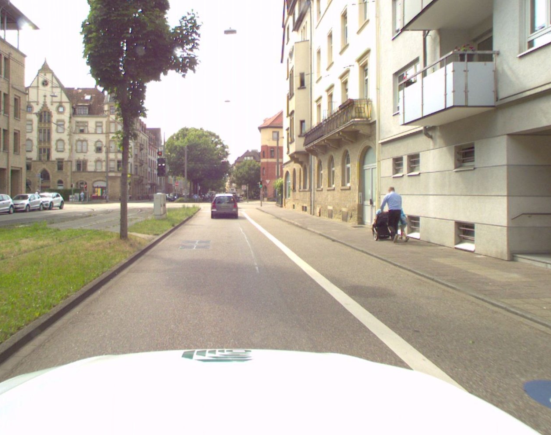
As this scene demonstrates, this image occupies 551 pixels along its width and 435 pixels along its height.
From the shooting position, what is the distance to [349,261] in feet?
33.7

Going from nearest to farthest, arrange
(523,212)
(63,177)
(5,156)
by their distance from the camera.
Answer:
1. (523,212)
2. (5,156)
3. (63,177)

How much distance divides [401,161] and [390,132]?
4.88ft

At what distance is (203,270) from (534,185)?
7.68m

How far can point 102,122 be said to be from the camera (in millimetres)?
74254

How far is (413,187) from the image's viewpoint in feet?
49.6

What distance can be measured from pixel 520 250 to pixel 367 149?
10388 millimetres

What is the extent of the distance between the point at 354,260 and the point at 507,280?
125 inches

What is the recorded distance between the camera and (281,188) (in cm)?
4748

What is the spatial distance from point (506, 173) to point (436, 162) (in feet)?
10.5

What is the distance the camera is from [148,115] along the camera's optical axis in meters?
12.8

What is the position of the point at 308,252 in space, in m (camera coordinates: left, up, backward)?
(-0.76, -0.89, -11.72)

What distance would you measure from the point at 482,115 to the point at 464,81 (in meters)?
1.23

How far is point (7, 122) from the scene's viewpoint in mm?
35153

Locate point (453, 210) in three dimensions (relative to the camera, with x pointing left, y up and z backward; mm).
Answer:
(-4757, 222, -12693)

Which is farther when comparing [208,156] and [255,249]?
[208,156]

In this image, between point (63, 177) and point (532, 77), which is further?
point (63, 177)

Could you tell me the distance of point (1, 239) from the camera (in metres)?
12.4

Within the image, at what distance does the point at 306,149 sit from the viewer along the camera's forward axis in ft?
96.4

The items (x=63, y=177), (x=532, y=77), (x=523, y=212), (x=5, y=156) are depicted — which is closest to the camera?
(x=532, y=77)

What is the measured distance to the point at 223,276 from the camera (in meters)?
7.88

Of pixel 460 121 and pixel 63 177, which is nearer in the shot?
pixel 460 121

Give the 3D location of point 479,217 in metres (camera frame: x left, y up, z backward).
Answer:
(-4.93, 0.06, -11.56)
